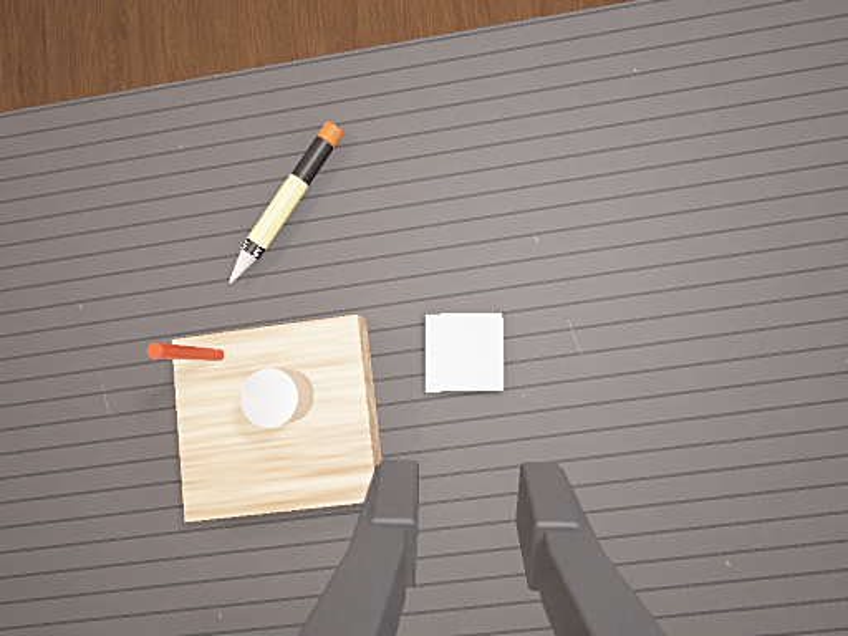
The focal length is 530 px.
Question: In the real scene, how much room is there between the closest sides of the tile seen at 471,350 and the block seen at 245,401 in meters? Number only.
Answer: 0.032

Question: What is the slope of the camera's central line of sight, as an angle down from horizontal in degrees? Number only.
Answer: 82

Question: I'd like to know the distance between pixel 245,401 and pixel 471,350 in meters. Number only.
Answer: 0.131

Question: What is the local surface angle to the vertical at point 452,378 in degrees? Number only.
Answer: 90

